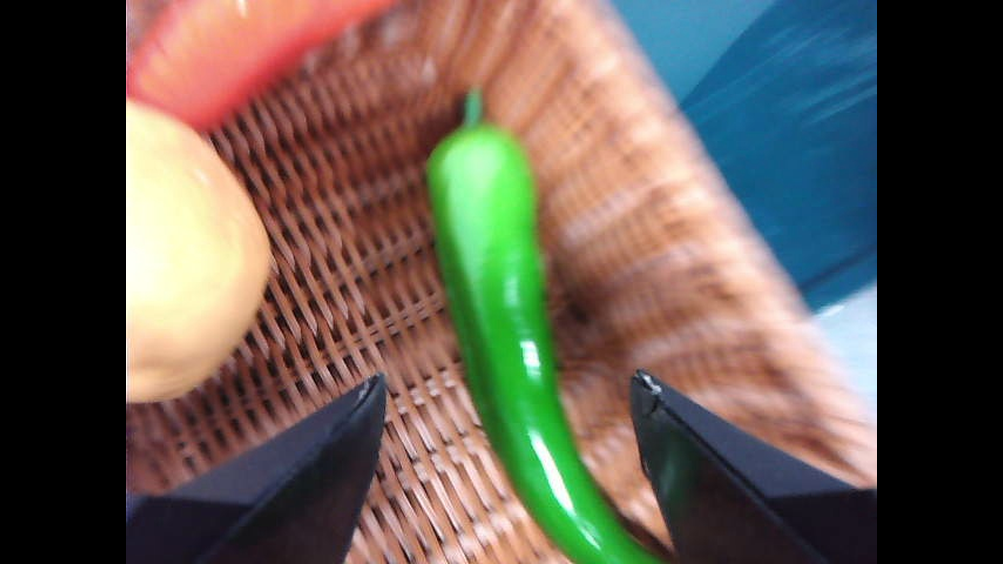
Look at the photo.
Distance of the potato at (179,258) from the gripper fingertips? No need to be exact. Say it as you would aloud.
Three inches

